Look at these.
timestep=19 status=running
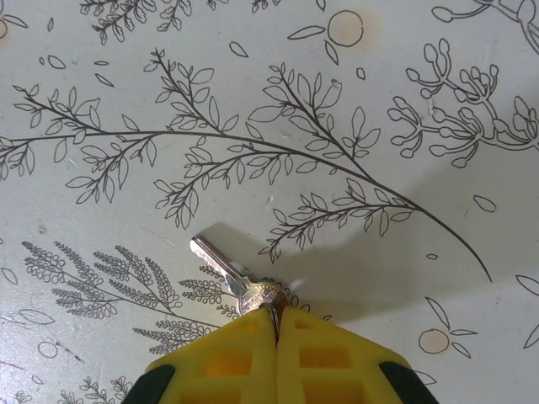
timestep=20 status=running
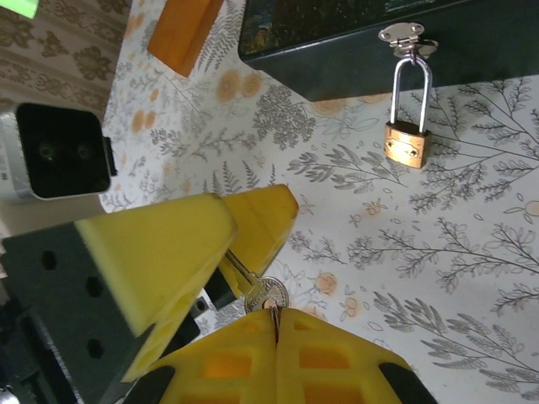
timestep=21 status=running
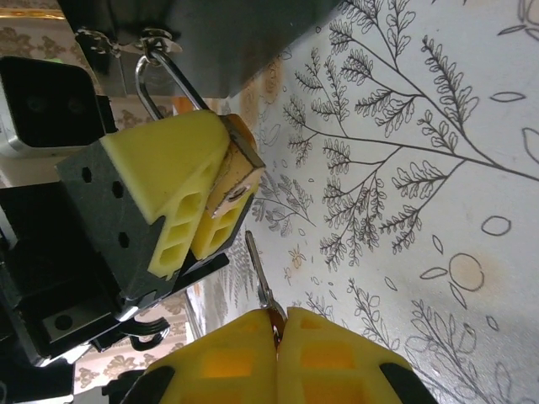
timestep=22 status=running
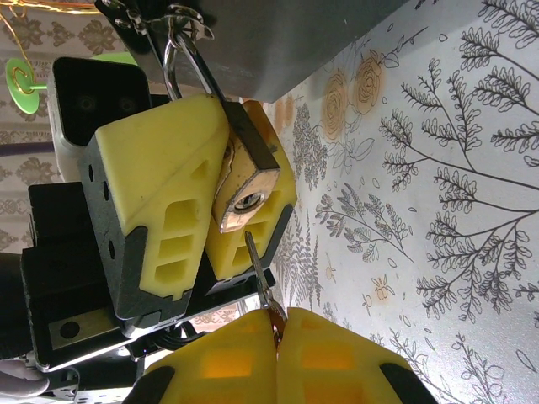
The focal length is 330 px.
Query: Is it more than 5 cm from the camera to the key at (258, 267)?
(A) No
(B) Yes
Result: (B)
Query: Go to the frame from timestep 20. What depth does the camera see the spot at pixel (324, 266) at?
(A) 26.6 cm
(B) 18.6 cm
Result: (A)
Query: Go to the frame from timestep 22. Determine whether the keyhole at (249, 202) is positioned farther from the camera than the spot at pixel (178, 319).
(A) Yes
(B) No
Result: (B)
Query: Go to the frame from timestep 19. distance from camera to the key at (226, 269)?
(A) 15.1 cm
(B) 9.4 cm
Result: (B)
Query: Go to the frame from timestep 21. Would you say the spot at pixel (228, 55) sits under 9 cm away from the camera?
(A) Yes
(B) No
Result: (B)
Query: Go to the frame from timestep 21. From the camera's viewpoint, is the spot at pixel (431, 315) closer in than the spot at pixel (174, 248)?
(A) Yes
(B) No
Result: (A)
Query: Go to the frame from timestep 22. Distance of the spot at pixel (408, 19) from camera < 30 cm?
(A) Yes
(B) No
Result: (A)
